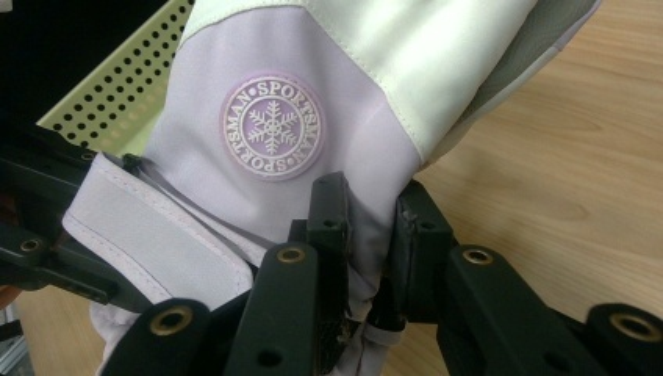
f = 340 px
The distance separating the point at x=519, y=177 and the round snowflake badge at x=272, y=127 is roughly 201 millimeters.
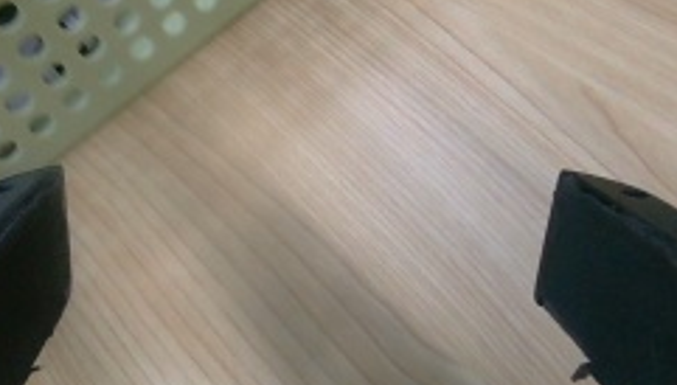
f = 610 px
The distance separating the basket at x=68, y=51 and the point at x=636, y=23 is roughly 192 millimeters.
